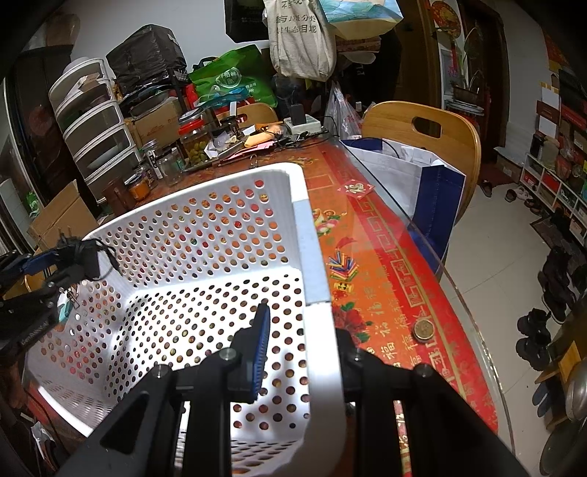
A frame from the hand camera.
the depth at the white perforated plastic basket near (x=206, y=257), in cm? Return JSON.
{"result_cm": 24.1}
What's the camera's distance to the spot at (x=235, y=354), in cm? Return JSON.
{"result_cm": 7.7}
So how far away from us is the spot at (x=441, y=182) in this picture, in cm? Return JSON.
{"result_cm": 41.1}
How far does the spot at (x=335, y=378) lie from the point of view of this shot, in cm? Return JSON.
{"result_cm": 6.1}
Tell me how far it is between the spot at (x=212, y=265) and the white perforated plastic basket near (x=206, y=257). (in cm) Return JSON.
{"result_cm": 1.3}
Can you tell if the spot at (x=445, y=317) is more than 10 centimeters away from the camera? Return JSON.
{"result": true}
